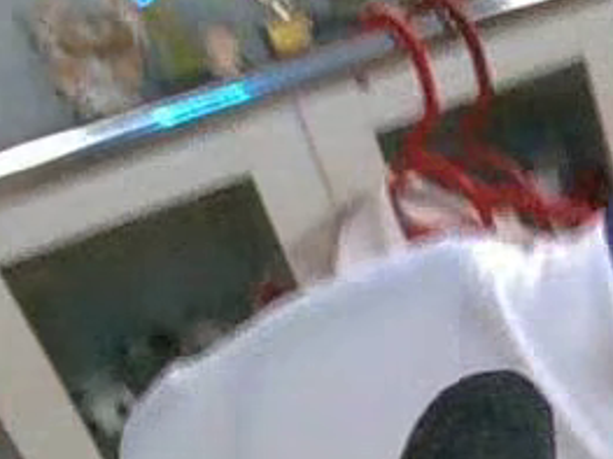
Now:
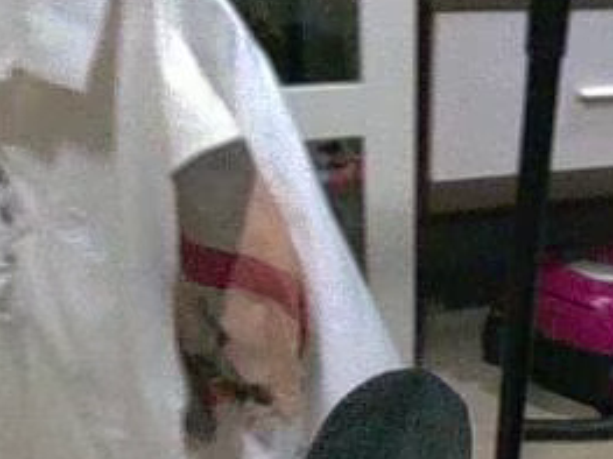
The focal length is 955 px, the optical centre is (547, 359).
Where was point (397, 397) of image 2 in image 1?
on the gripper
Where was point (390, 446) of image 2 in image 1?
on the gripper
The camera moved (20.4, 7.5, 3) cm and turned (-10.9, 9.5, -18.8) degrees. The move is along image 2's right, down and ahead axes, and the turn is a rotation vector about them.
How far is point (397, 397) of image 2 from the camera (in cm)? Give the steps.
Same point in image 1: it moves with the camera, so can't triangulate
Depth ~ 9.0 cm
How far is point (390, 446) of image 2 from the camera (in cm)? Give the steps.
Same point in image 1: it moves with the camera, so can't triangulate
Depth ~ 8.0 cm
